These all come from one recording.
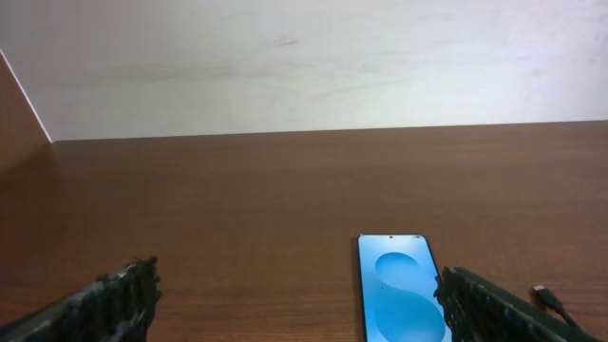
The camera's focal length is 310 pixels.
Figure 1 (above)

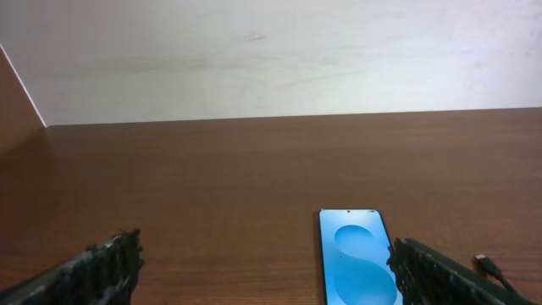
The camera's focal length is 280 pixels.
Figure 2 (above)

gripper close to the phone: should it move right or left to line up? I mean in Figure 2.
right
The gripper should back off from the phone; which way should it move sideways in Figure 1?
left
